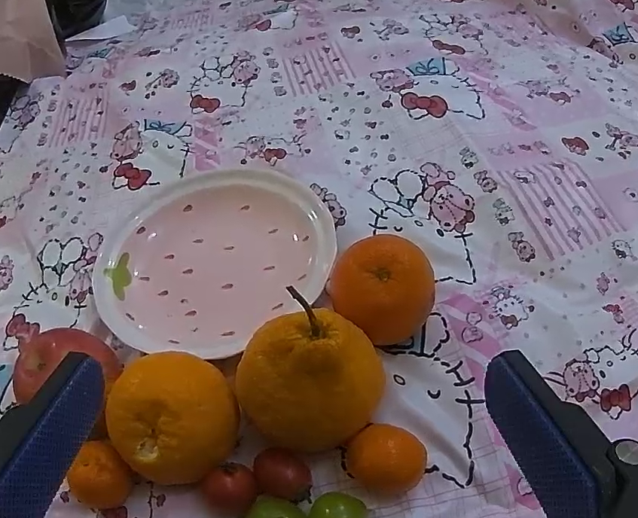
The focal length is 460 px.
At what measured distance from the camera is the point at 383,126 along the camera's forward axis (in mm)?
470

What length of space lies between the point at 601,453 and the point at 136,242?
0.388 metres

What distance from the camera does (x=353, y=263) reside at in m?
0.285

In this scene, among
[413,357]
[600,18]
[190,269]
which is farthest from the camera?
[600,18]

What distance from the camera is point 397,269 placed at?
10.87 inches

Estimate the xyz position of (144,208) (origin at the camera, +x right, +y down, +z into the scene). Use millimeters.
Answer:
(-160, -45, 403)

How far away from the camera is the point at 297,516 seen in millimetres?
226

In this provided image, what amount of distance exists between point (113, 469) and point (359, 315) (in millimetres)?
178

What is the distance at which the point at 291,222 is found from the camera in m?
0.397

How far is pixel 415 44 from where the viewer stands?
0.565m

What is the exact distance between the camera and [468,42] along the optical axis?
0.563m

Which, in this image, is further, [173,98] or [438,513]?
[173,98]

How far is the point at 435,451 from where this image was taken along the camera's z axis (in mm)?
258

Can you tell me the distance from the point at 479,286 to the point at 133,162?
38.4 cm

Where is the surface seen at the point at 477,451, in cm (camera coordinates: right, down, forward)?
(9.6, 11.7, 25.2)

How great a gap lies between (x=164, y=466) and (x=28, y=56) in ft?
2.131

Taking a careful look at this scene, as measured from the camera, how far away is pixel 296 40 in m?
0.617

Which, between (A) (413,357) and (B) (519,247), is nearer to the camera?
(A) (413,357)

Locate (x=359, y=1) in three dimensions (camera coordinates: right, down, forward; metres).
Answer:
(0.073, -0.428, 0.690)

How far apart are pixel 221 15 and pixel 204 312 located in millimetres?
665

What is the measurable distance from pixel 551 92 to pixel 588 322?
30.2 centimetres

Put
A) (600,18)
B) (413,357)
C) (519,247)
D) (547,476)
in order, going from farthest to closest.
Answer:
(600,18) > (519,247) > (413,357) > (547,476)

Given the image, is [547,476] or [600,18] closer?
[547,476]
